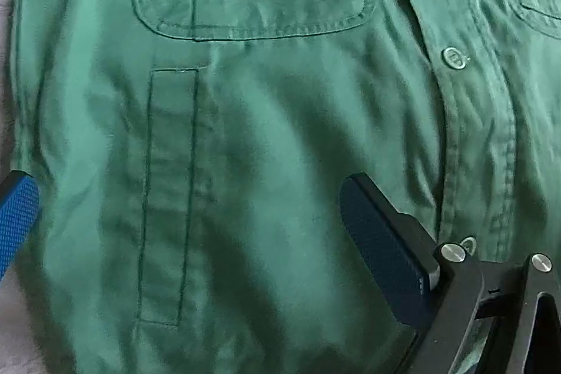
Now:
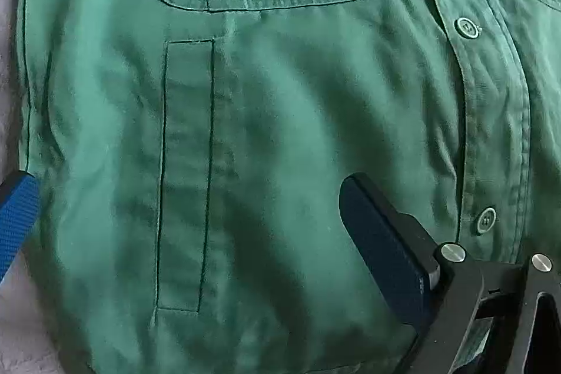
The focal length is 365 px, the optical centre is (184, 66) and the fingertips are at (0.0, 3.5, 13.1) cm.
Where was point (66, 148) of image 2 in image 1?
[54, 169]
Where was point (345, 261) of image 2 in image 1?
[320, 284]
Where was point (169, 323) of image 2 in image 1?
[149, 335]
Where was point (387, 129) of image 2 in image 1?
[365, 160]
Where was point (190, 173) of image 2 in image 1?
[171, 196]
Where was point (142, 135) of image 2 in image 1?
[127, 159]
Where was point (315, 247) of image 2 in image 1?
[291, 271]
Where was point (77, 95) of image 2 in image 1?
[66, 118]
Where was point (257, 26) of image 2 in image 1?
[241, 56]
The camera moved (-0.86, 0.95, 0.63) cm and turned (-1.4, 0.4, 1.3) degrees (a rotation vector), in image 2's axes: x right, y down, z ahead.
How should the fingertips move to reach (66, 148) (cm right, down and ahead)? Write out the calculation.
In image 1: (54, 169)
Lens distortion: too large to triangulate
Depth: about 16.0 cm
Right of the camera: about -5.5 cm
Down from the camera: about 3.8 cm
Offset = (right, down, depth) - fingertips = (-5.5, 3.8, 16.0) - (0.0, 3.5, 13.1) = (-5.5, 0.3, 2.9) cm
Would closing now pinch that exact spot? no
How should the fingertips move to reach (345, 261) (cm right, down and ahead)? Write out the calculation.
In image 1: (320, 284)
Lens distortion: too large to triangulate
Depth: about 14.1 cm
Right of the camera: about 7.5 cm
Down from the camera: about 9.1 cm
Offset = (right, down, depth) - fingertips = (7.5, 9.1, 14.1) - (0.0, 3.5, 13.1) = (7.5, 5.6, 1.0) cm
Would closing now pinch that exact spot? no
